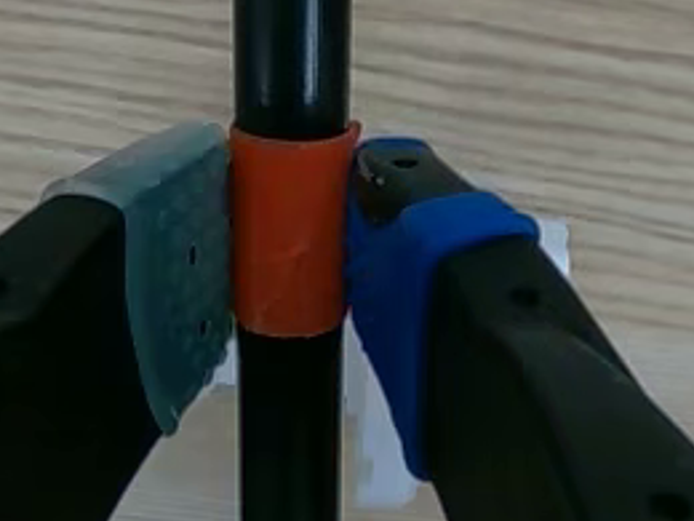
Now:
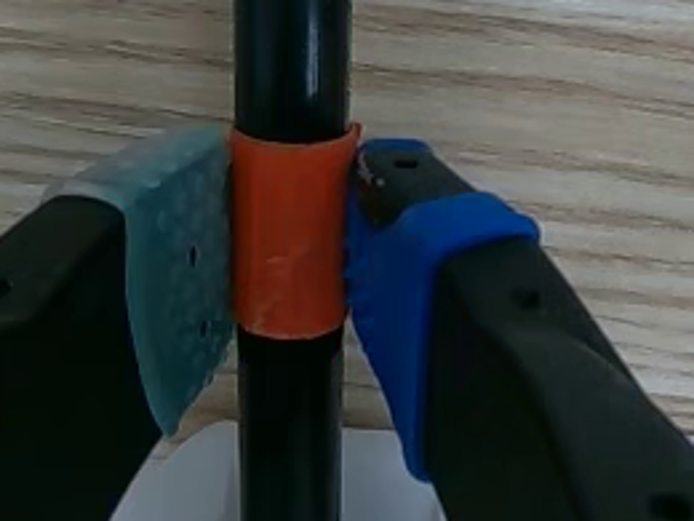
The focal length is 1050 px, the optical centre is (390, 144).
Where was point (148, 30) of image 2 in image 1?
out of view
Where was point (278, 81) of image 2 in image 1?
on the gripper
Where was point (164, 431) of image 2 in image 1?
on the gripper
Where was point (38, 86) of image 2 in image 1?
out of view
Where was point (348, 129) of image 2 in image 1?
on the gripper
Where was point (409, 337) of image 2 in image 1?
on the gripper
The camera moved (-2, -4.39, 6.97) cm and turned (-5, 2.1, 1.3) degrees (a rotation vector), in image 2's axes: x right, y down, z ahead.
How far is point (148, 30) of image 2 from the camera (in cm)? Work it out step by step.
Same point in image 1: out of view, so can't triangulate
Depth by eye ≈ 12.2 cm
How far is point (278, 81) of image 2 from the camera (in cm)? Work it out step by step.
Same point in image 1: it moves with the camera, so can't triangulate
Depth by eye ≈ 10.5 cm
